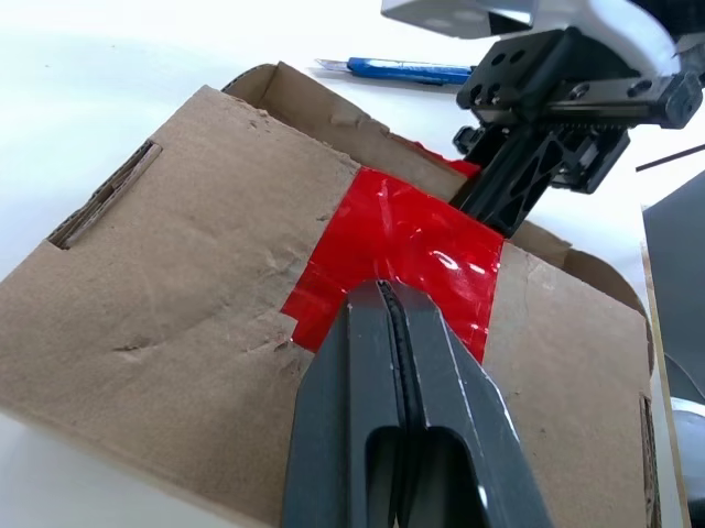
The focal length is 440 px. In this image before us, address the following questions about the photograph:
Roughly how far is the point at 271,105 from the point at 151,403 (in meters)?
0.165

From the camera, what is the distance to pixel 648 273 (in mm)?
222

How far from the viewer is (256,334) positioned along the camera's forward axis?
0.098 m

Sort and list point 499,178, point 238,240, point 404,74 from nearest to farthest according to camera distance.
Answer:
point 238,240
point 499,178
point 404,74

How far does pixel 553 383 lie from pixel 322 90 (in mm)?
167

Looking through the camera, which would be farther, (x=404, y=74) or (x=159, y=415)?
(x=404, y=74)

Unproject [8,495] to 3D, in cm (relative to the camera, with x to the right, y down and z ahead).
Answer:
(-7.3, 4.9, 9.0)

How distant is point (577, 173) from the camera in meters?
0.151

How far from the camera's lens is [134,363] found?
0.086 meters

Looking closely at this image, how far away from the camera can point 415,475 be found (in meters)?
0.064

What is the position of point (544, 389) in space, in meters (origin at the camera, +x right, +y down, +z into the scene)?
(0.050, 0.032, 0.112)

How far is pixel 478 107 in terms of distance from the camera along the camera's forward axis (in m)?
0.157

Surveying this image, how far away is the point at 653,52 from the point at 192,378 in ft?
0.522

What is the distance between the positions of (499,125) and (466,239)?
5.4 centimetres

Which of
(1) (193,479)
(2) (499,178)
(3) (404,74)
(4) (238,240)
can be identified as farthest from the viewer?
(3) (404,74)

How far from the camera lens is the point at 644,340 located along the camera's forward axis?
130mm

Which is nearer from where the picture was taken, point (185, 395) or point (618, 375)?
point (185, 395)

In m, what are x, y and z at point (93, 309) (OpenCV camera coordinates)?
(-0.054, 0.009, 0.089)

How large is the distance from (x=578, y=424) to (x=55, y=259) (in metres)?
0.130

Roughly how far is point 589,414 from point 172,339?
10.5 centimetres

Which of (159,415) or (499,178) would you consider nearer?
(159,415)

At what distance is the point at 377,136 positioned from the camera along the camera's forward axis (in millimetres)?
187

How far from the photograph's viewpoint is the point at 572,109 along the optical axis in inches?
5.38
